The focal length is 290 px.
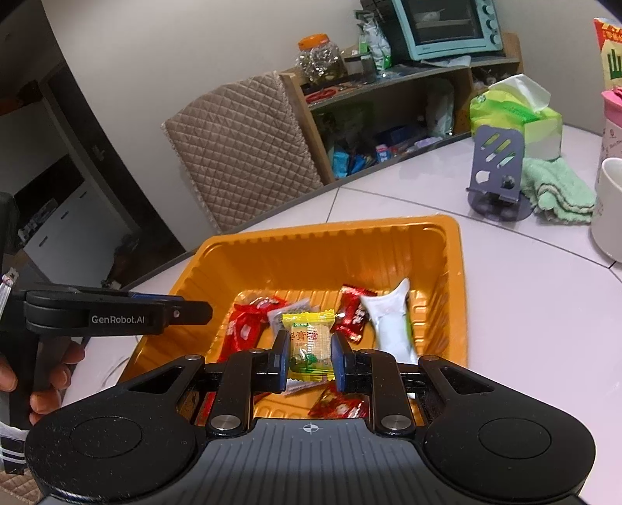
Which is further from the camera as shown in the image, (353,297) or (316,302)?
(316,302)

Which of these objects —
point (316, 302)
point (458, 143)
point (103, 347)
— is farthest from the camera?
point (458, 143)

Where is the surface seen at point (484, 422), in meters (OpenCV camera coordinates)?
(0.039, 0.035, 0.051)

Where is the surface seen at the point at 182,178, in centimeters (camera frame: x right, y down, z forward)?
(-56.9, -39.7, 115.8)

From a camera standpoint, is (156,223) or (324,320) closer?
(324,320)

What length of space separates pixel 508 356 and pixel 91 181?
3272 millimetres

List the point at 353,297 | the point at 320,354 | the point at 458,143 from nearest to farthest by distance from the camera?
the point at 320,354, the point at 353,297, the point at 458,143

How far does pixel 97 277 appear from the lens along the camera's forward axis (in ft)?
6.769

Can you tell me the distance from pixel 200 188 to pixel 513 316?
991 millimetres

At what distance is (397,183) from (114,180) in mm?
3035

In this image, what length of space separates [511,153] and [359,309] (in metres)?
0.231

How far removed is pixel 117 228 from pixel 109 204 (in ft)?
0.890

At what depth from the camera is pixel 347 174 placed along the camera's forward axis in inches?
36.97

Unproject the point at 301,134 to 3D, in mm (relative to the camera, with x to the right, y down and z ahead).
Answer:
(-32, -450, 903)

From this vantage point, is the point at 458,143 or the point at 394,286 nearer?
the point at 394,286

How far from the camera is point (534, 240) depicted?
0.241 meters

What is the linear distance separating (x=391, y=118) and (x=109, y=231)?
271.5 centimetres

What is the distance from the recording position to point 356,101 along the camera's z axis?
1.073m

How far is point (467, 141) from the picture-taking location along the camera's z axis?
42.1cm

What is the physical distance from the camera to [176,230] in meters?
1.311

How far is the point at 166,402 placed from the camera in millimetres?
60

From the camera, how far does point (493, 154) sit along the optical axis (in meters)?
0.252

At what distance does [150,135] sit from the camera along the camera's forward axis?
99.0cm
